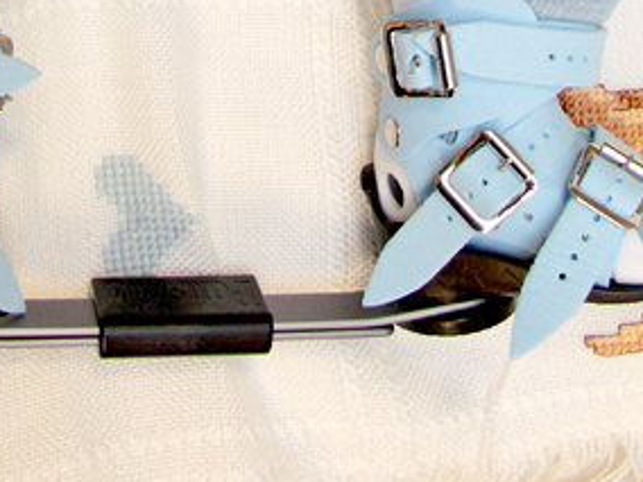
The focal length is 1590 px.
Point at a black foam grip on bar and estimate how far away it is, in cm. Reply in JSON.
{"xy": [182, 315], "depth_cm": 39.7}
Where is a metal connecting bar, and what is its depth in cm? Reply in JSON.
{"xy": [177, 317], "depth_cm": 39.6}
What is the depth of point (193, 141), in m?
0.429
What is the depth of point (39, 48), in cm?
43.0
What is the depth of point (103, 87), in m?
0.430
